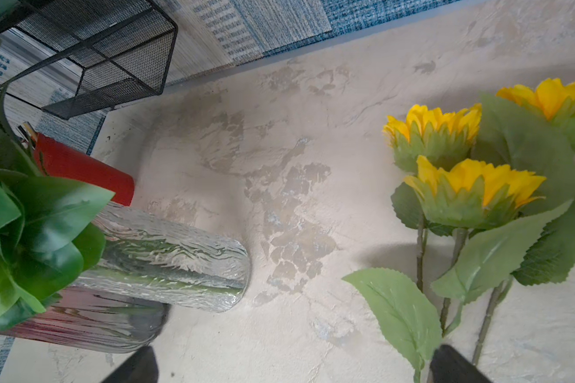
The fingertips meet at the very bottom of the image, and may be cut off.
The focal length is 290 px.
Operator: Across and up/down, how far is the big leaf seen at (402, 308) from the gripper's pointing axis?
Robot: Right: 0.086 m, down: 0.092 m
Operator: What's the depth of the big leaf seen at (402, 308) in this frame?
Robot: Approximately 0.238 m
